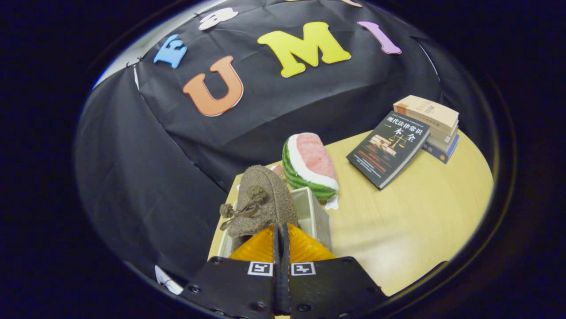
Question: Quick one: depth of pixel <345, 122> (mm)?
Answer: 632

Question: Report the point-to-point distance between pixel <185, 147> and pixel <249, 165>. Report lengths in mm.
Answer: 427

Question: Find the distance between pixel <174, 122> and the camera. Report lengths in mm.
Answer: 601

